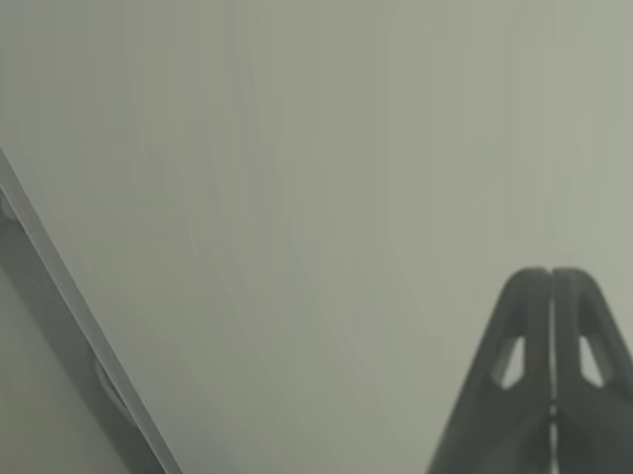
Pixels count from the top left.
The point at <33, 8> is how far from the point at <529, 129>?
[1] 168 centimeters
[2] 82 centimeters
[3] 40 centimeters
[3] 40 centimeters

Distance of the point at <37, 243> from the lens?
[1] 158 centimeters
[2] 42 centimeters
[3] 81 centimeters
[3] 81 centimeters

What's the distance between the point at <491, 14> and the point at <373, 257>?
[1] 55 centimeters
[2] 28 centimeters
[2] 28 centimeters

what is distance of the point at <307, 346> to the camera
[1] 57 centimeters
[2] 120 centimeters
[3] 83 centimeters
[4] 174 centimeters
[3] 83 centimeters

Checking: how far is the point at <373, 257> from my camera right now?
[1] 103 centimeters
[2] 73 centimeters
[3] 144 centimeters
[2] 73 centimeters

